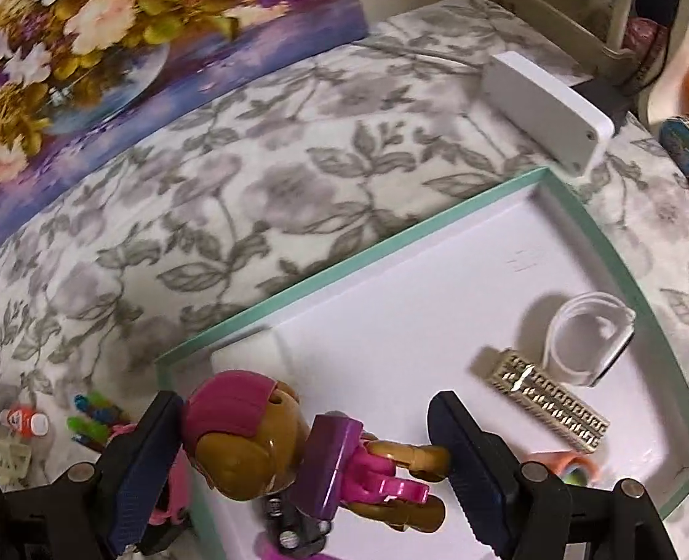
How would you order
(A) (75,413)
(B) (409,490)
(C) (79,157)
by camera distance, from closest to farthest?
(B) (409,490) → (A) (75,413) → (C) (79,157)

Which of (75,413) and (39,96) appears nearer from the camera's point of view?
(75,413)

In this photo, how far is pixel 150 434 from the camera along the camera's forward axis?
7.8 cm

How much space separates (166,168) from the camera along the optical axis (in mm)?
322

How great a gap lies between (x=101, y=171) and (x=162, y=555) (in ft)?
1.267

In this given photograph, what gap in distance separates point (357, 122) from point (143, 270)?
215mm

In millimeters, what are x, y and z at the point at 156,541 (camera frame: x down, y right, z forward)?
(163, -113, 171)

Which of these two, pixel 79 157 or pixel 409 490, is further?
pixel 79 157

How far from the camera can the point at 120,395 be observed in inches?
9.37

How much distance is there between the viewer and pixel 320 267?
0.824 feet

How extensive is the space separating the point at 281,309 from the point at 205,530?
14.3cm

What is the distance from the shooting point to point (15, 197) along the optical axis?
323 millimetres

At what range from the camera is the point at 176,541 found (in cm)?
18.9

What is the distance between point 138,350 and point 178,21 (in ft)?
0.995

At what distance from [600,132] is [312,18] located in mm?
285

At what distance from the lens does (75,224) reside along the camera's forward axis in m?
0.322

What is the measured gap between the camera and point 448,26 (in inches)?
13.50

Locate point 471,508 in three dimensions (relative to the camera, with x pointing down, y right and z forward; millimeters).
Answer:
(54, 33, 76)

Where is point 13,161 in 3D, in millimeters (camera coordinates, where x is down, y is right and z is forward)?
(-144, -371, 291)

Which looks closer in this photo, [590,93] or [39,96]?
[590,93]

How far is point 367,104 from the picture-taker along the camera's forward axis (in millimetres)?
304

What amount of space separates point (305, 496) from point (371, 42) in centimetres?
40.6

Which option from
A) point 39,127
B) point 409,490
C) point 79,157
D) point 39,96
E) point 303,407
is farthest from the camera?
point 79,157
